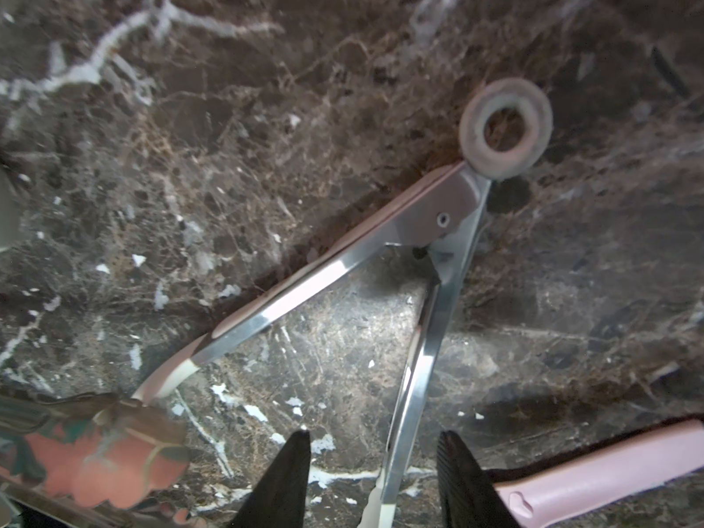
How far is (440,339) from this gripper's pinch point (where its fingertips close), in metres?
0.04

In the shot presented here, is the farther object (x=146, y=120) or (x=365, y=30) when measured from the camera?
(x=146, y=120)

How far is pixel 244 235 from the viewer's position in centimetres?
13.7

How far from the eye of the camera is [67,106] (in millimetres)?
142

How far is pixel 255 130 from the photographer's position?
12.0cm

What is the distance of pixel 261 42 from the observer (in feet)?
0.36

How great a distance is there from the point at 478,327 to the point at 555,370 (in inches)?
1.38

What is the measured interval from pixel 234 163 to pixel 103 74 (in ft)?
0.21

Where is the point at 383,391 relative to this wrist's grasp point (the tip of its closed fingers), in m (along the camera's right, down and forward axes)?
(0.008, 0.006, 0.050)

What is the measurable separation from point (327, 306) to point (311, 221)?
37 mm

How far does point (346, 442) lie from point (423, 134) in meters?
0.15

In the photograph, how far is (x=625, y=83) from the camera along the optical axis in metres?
0.08

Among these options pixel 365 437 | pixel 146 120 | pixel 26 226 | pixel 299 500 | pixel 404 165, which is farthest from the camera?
pixel 26 226

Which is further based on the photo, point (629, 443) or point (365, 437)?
point (365, 437)

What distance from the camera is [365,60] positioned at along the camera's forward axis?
0.10 meters

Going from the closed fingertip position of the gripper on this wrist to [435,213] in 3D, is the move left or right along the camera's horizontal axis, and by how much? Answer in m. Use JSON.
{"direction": "right", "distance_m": 0.019}

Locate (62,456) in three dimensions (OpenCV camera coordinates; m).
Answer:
(-0.116, 0.072, 0.126)

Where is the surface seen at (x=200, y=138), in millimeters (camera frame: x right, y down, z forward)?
(-62, -48, 128)

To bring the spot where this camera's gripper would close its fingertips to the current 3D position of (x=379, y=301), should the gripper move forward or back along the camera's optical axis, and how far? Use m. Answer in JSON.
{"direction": "forward", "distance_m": 0.034}

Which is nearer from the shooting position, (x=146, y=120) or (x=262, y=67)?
(x=262, y=67)

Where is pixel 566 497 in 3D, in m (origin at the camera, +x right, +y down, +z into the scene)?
(0.097, 0.098, 0.124)

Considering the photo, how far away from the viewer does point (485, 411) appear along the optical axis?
130mm

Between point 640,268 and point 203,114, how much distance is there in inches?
6.69

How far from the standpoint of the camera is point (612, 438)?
11.6 cm

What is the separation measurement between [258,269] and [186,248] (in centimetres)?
3.9

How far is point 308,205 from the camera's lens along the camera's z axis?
12.3 cm

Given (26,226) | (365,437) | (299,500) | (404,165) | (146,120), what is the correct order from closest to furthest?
(299,500) → (404,165) → (146,120) → (365,437) → (26,226)
